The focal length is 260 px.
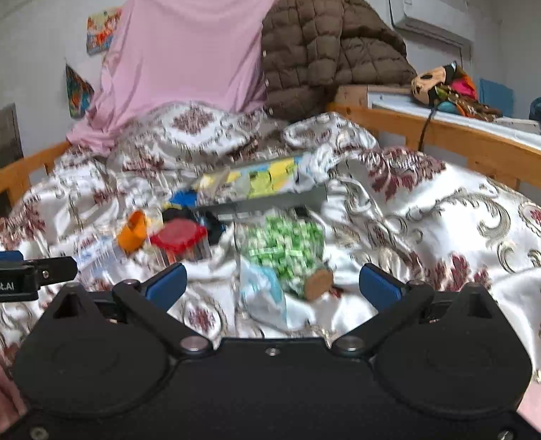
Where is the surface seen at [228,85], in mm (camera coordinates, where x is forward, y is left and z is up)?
(1300, 232, 728)

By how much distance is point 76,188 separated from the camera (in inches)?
22.63

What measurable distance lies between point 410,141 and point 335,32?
0.592 meters

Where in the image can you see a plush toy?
(443, 83)

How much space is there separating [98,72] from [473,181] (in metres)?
1.737

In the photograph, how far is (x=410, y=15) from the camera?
1.154 m

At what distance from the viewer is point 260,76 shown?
1318mm

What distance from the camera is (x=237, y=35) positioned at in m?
1.198

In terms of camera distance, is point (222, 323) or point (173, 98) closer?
point (222, 323)

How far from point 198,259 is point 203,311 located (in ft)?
0.410

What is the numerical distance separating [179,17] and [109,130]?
2.431 ft

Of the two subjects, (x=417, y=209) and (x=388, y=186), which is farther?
(x=388, y=186)

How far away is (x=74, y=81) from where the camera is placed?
1.087 metres

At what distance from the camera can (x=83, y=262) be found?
38.4cm

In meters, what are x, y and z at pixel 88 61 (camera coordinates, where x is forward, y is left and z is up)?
(1.072, 1.092, 0.917)

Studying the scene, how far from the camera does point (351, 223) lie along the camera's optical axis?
0.508 m

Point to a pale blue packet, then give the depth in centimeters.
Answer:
(264,294), 29.6 centimeters

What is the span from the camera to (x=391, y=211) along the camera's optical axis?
1.484 ft

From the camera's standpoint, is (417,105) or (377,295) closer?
(377,295)

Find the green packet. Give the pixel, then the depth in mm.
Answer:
(287,246), 388 mm
